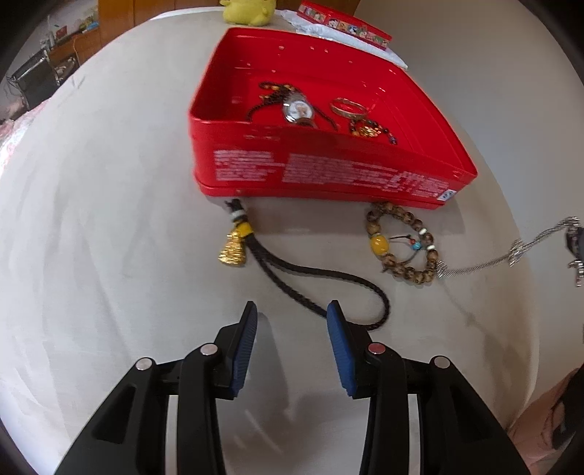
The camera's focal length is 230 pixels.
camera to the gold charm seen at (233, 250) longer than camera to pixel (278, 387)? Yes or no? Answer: Yes.
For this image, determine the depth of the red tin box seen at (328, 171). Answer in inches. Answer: 5.6 in or so.
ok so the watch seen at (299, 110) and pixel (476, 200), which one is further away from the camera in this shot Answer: Pixel (476, 200) sits farther back.
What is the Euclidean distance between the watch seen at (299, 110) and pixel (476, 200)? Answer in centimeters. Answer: Just about 29.7 cm.
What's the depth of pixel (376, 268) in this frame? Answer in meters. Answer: I'd say 0.163 m.
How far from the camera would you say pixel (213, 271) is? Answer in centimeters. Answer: It's 13.4 cm away.
